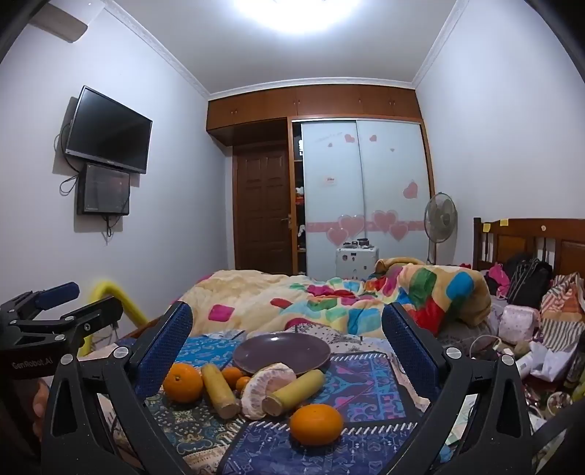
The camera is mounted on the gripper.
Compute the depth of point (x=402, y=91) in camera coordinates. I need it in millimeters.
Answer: Around 1975 millimeters.
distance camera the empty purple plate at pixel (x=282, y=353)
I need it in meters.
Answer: Estimated at 0.448 meters.
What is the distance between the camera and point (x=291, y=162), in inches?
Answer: Its depth is about 90.2 inches.
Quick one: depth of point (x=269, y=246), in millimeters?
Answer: It's roughly 2996 millimeters from the lens.
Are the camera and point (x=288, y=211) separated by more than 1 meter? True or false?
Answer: True
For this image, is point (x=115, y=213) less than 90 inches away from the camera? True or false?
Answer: True
